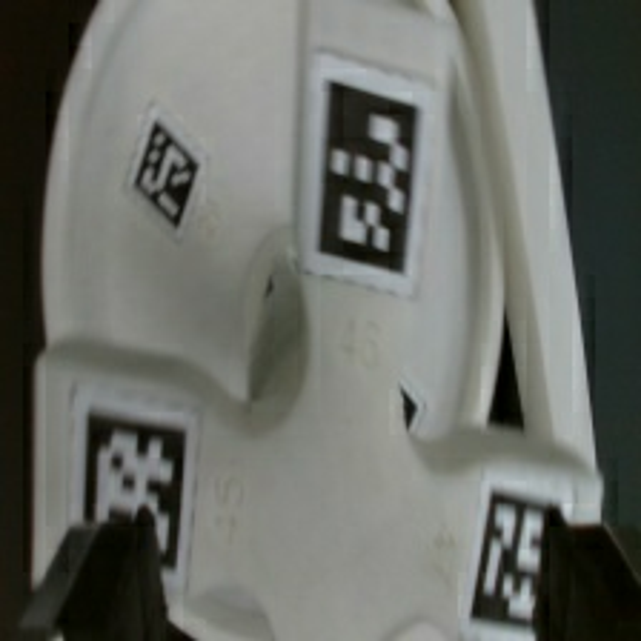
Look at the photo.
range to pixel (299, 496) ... 121 millimeters
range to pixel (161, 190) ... 195 millimeters
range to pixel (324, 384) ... 120 millimeters
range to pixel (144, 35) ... 184 millimeters
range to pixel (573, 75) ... 220 millimeters
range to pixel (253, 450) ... 120 millimeters
